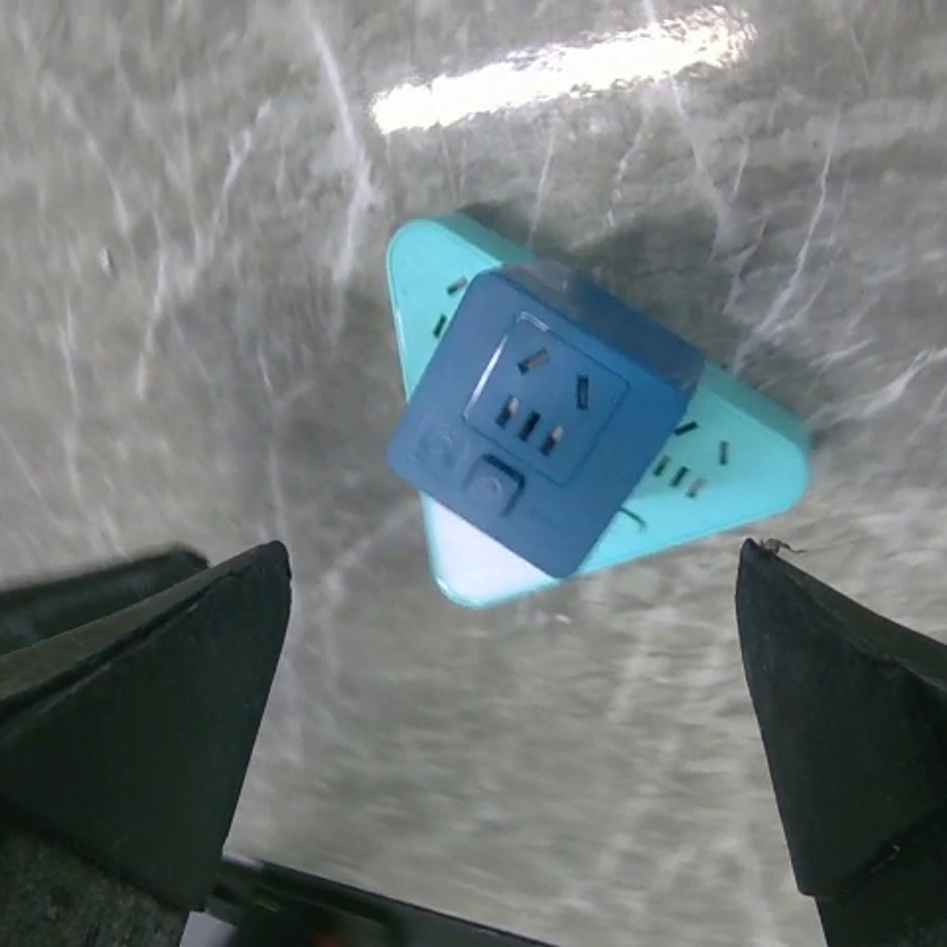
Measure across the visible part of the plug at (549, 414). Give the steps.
Physical size ≈ 5.8 cm
Opposite edges: (438, 343), (642, 474)
Size in pixels = √((642 − 438)² + (474 − 343)²) = 242 px
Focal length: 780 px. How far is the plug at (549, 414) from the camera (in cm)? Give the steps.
Depth = focal length × physical size / size in pixels = 780 × 5.8 / 242 = 18.7 cm
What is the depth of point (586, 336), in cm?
17.6
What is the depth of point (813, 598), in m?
0.112
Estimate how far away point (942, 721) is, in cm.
7.3
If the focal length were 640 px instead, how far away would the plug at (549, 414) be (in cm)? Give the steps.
Depth = focal length × physical size / size in pixels = 640 × 5.8 / 242 = 15.3 cm
